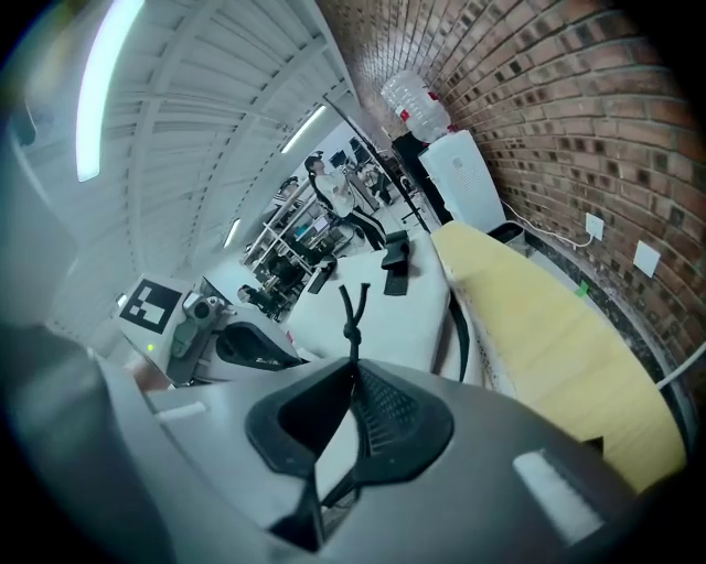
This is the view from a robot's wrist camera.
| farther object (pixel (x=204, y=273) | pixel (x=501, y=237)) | pixel (x=204, y=273) |
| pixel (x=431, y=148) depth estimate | 76.2 centimetres |
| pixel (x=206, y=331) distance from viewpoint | 13.2 centimetres |
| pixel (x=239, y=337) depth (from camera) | 16.0 centimetres |
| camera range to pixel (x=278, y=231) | 436.2 centimetres |
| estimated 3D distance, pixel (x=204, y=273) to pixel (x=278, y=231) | 245.6 centimetres |
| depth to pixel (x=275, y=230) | 434.1 centimetres |
